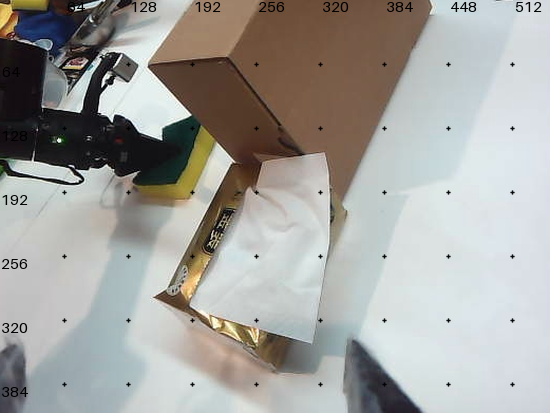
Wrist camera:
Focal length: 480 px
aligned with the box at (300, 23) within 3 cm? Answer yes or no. No.
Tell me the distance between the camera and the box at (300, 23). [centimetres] 34.1 cm.
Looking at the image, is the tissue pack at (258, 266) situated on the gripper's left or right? Right.
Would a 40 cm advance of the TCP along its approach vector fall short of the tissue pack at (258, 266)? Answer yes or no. No.
